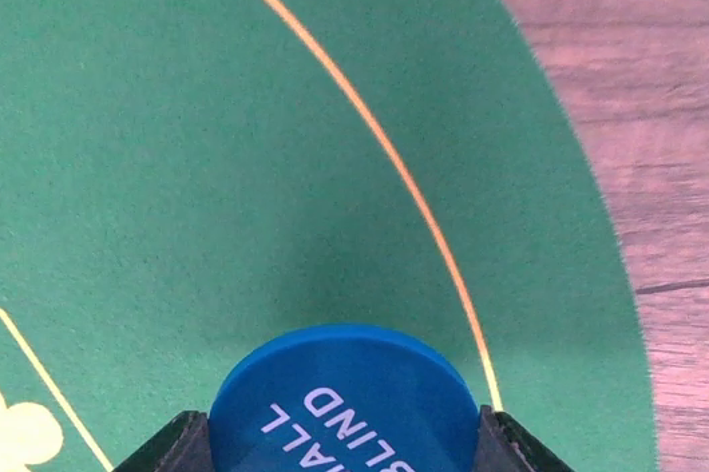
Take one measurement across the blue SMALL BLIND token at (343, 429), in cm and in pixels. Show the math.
Physical size ≈ 4.7 cm
Edge pixels: (210, 429), (476, 429)
Size in the image = 476 − 210 = 266 px
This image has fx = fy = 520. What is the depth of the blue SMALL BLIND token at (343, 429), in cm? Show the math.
Distance = focal length × physical size ÷ size in the image = 520 × 4.7 ÷ 266 = 9.2 cm
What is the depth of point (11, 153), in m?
0.118
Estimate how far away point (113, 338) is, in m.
0.125
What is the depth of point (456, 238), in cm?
11.8
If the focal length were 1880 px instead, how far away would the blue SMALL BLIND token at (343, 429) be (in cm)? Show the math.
Distance = focal length × physical size ÷ size in the image = 1880 × 4.7 ÷ 266 = 33.2 cm
